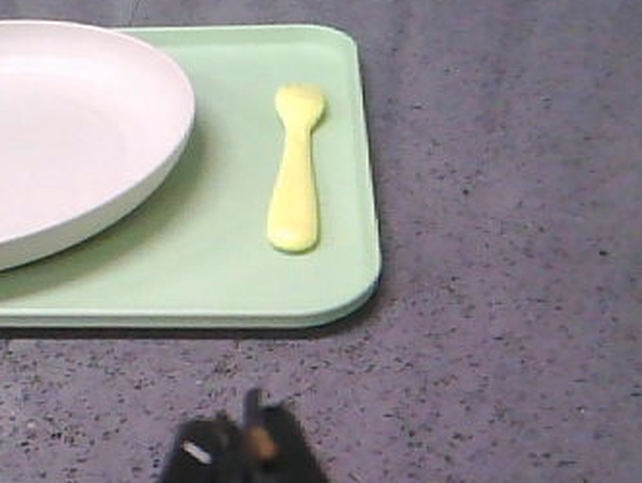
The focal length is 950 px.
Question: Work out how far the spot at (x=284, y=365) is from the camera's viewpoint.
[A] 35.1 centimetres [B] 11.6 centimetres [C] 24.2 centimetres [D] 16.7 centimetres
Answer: [A]

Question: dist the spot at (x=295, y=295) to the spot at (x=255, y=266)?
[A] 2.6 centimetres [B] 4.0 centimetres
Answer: [A]

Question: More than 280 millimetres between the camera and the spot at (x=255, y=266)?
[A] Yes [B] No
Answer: [A]

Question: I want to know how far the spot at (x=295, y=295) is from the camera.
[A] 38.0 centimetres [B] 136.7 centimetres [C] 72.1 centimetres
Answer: [A]

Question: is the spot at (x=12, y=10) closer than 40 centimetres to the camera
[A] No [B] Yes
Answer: [A]

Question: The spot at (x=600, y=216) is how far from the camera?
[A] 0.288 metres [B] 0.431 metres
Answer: [B]

